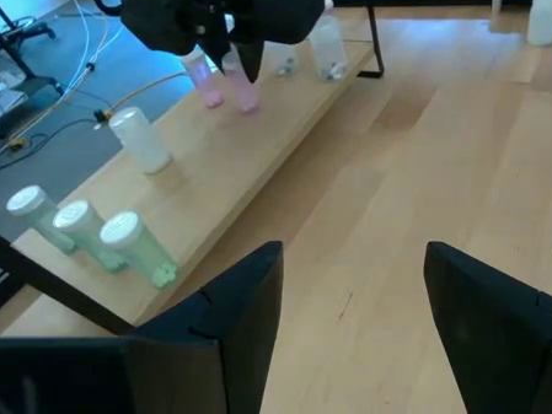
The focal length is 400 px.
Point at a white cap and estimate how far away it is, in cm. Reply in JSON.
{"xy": [121, 231], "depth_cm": 25.9}
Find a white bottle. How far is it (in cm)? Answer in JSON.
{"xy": [547, 12], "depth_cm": 44.2}
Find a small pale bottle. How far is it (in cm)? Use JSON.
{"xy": [80, 222], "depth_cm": 28.4}
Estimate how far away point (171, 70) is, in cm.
286.1
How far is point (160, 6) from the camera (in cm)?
28.8
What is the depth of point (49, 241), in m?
0.34
